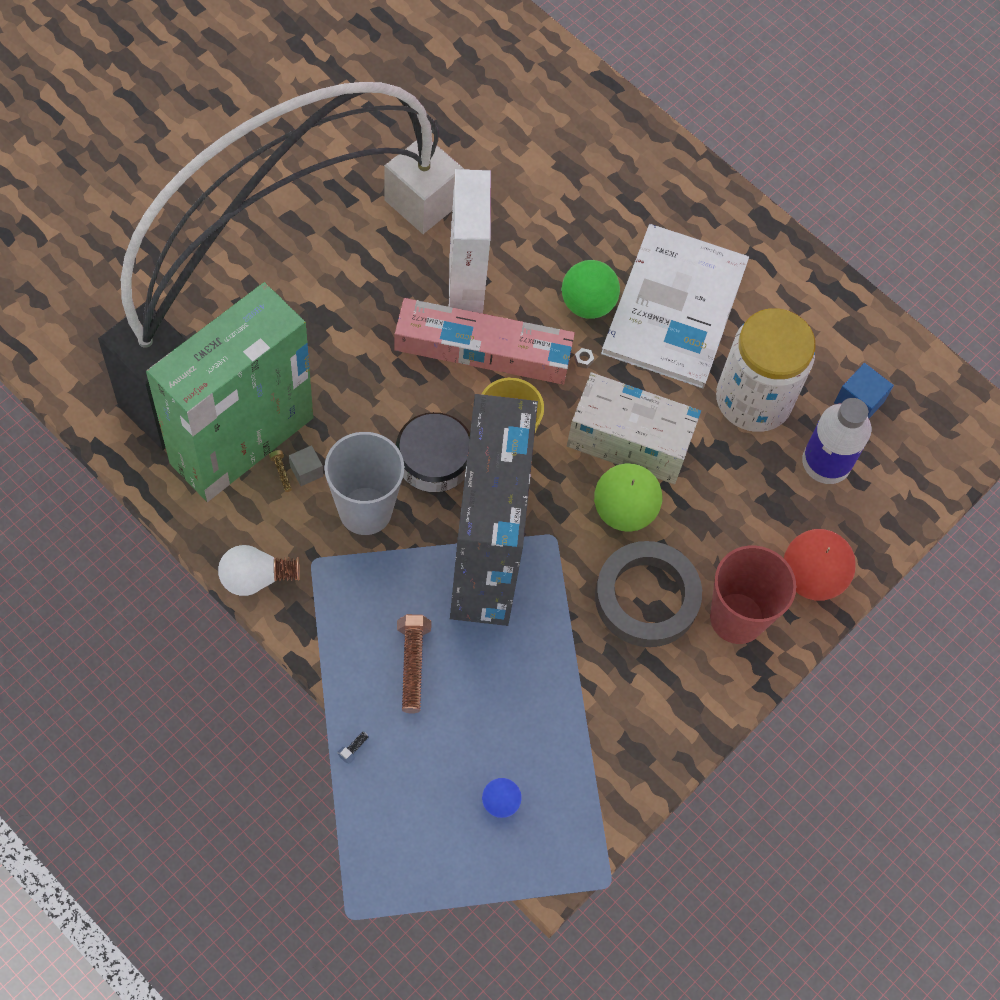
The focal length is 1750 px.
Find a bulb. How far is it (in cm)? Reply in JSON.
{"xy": [253, 570], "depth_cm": 182.4}
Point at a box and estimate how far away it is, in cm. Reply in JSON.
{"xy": [493, 509], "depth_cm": 168.1}
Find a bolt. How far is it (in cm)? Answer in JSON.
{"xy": [412, 659], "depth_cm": 181.9}
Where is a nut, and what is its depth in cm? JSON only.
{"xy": [586, 354], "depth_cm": 200.4}
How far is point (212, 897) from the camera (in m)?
2.52
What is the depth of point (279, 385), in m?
1.82
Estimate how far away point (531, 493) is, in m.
1.93
